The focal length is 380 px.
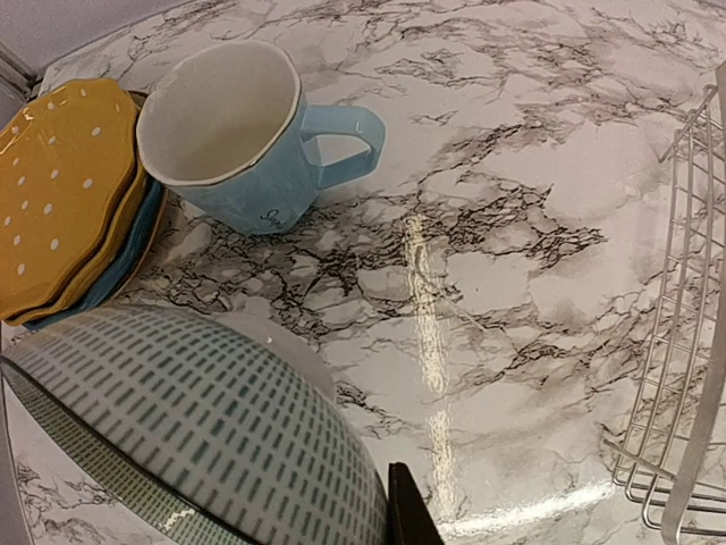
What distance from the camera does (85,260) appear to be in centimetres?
18.5

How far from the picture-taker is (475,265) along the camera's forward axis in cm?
24.5

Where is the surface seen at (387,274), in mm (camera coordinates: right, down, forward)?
(11, -4, 247)

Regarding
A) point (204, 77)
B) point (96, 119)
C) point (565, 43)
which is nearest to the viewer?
point (204, 77)

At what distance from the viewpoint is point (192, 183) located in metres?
0.145

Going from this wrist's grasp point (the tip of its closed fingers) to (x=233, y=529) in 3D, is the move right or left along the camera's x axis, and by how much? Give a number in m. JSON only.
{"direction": "left", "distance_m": 0.018}

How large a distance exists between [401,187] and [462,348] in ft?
0.375

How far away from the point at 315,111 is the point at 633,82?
1.023 ft

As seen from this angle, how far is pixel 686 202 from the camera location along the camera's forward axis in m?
0.246

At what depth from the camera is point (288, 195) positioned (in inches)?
7.59

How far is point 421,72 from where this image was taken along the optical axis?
0.898 ft

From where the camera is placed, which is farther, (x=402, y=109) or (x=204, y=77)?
(x=402, y=109)

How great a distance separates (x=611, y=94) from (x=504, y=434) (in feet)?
0.969

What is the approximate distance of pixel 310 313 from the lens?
0.246 metres

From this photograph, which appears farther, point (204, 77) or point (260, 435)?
point (204, 77)

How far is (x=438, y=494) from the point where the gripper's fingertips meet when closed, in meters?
0.160

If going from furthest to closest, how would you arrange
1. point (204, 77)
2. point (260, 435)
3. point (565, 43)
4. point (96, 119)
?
point (565, 43)
point (96, 119)
point (204, 77)
point (260, 435)

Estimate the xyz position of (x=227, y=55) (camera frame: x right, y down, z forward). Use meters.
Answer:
(-0.071, -0.112, 0.159)

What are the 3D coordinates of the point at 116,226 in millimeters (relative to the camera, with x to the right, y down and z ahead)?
(-150, -32, 192)

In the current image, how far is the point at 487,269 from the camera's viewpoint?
24.5 centimetres

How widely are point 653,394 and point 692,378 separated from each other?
4.4 cm

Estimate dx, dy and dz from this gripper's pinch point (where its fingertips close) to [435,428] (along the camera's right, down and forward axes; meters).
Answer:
(0.040, 0.041, 0.136)

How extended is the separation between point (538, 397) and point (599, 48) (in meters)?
0.322

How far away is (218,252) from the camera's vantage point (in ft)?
0.839

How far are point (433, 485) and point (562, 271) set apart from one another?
0.167m

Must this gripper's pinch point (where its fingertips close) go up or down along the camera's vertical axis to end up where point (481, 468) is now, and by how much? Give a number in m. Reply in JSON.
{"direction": "down", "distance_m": 0.069}

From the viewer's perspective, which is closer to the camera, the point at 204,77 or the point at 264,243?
the point at 204,77
